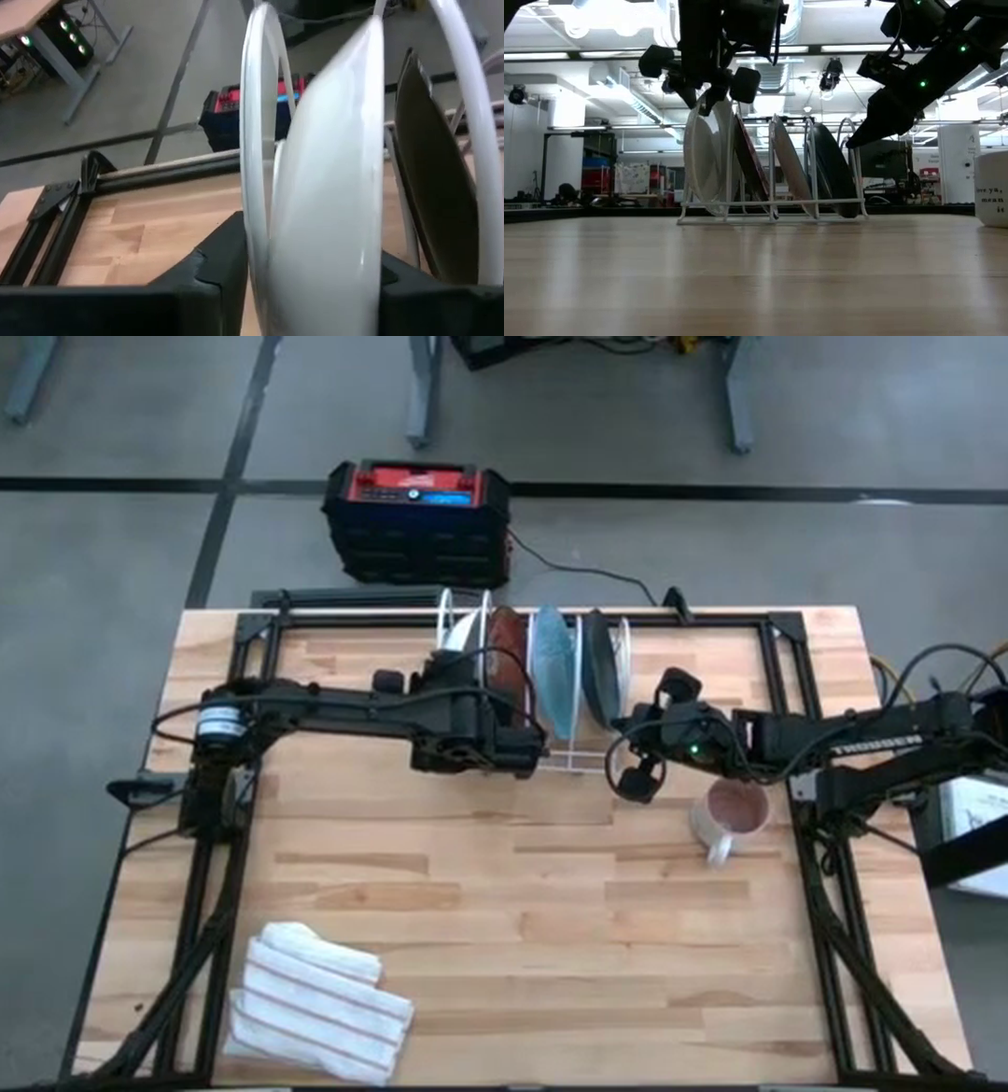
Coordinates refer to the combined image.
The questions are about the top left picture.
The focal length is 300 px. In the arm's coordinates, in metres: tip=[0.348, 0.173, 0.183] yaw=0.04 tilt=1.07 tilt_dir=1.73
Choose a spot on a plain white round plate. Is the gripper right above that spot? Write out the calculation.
Plain white round plate: at (332, 186)
Where the gripper would land: (278, 223)
Gap right in the picture ≈ 0.018 m
Gap up in the picture ≈ -0.013 m (measured in the arm's xy plane; from this camera angle, the point appears above the landing spot)
Picture right, in the arm's axes = (cos(yaw), sin(yaw)) = (cos(0.04), sin(0.04)) = (0.999, 0.040)
Picture up, in the arm's axes = (-sin(yaw), cos(yaw)) = (-0.040, 0.999)
Move = gap right × picture right + gap up × picture up = 0.018 × (0.999, 0.040) + (-0.013) × (-0.040, 0.999) = (0.019, -0.012) m
New position = tip + move = (0.348, 0.173) + (0.019, -0.012) = (0.367, 0.161) m
Distance to move = √(0.019² + (-0.012)²) = 0.022 m
Lined up (within 0.02 m)? 0.022 ≥ 0.02, so no
